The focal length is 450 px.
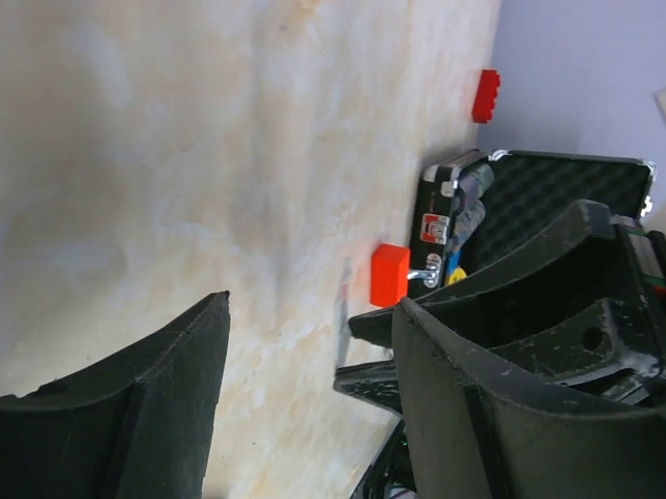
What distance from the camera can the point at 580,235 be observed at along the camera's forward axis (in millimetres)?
164

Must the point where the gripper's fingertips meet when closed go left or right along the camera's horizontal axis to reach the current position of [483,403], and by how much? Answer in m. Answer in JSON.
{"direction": "right", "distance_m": 0.033}

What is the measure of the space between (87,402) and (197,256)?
12.5cm

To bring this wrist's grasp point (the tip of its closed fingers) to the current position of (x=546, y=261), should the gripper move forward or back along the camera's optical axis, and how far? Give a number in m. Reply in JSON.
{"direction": "forward", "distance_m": 0.025}

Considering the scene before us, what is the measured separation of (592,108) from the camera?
680mm

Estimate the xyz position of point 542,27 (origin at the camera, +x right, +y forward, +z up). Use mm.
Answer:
(312, 684, 332)

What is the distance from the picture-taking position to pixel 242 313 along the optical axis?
0.722 feet

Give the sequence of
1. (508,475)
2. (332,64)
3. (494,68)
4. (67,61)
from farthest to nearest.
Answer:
(494,68)
(332,64)
(67,61)
(508,475)

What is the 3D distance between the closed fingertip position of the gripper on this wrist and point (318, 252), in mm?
136

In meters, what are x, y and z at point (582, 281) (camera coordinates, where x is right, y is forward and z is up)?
(0.095, 0.176, -0.012)

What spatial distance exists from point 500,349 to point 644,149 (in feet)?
2.141

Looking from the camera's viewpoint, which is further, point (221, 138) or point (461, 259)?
point (461, 259)

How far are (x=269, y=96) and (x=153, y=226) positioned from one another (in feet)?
0.272

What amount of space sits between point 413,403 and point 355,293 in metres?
0.244

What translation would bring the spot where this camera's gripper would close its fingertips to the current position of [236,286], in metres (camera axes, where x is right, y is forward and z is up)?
(-0.037, 0.061, 0.002)

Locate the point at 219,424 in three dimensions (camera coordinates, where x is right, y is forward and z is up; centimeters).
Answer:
(-5.8, 22.2, -8.8)

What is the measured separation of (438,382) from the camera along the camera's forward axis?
96 millimetres

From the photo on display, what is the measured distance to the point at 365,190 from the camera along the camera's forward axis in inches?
13.10

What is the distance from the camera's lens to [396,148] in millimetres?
374

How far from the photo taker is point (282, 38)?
20.0cm

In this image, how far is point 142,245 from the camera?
152 millimetres

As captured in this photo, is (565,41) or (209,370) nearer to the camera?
(209,370)

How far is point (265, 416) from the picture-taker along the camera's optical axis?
0.267 meters

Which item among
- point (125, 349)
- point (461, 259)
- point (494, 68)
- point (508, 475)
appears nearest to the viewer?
point (508, 475)

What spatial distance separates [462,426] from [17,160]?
121 millimetres

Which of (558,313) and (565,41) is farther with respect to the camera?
(565,41)

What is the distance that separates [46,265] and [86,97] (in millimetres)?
49
